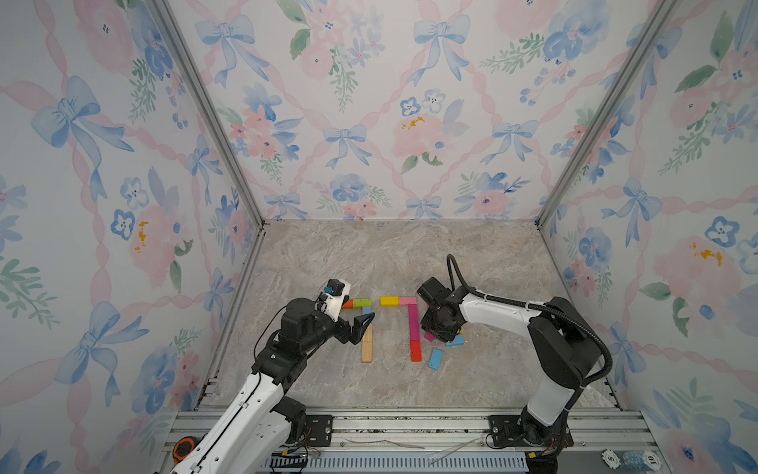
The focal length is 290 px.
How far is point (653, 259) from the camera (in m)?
0.759
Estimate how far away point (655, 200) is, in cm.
74.7
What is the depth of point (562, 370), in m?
0.483
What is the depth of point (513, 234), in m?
1.200
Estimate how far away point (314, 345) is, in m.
0.642
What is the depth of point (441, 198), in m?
1.196
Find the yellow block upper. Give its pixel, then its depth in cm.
(385, 301), 98.9 cm
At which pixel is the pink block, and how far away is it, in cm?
(404, 301), 99.1 cm
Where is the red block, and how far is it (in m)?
(416, 354), 0.886 m
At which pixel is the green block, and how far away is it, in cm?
(358, 303), 98.3 cm
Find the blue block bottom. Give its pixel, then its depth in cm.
(435, 362), 86.6 cm
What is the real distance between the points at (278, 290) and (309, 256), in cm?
16.9
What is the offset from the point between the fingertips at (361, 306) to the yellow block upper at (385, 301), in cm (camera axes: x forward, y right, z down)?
22.3, 6.5, 2.4
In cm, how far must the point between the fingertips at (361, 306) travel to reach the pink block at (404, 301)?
25.9
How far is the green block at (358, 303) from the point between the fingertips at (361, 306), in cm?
22.0
